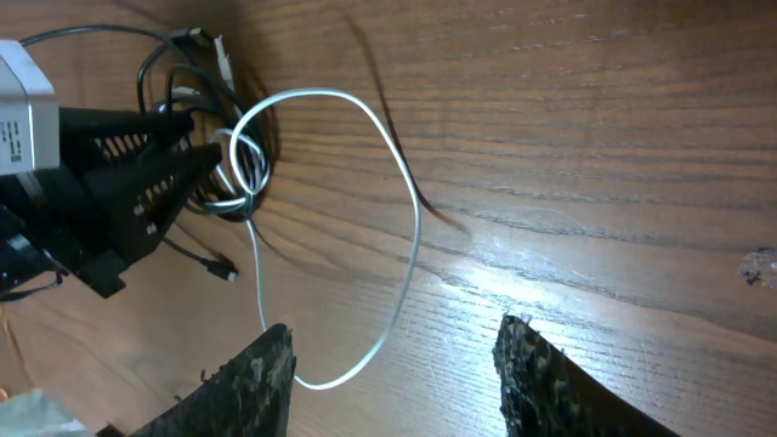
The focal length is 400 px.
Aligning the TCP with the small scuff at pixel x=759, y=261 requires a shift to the right.
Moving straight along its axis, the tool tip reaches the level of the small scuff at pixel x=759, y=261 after 2.3 in.
